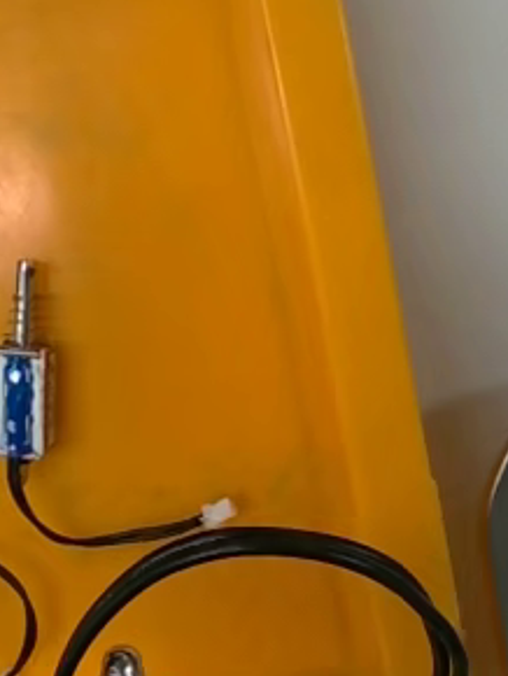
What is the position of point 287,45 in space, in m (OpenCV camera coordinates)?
(0.006, -0.056, 0.180)

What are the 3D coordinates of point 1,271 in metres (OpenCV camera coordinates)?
(-0.070, -0.018, 0.247)

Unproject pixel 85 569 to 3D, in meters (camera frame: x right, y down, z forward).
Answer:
(-0.049, 0.067, 0.259)

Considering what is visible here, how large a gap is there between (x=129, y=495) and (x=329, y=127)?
12.3cm

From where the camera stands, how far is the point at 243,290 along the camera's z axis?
0.822 feet

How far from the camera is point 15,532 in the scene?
25.7 centimetres

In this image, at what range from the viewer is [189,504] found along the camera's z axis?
0.257 meters

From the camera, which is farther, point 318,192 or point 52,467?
point 52,467

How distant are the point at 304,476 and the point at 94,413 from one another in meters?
0.061

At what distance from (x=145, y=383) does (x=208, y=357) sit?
0.019m

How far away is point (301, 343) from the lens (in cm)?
23.3

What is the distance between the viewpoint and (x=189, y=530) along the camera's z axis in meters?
0.256

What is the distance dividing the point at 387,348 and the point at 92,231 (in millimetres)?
97

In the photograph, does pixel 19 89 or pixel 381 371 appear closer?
pixel 381 371

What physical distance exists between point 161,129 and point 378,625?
0.135 m

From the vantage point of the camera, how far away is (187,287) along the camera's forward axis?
25.0cm

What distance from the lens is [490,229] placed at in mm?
252

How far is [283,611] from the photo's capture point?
0.860 feet

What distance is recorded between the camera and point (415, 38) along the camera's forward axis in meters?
0.246

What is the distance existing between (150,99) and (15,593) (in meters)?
0.145
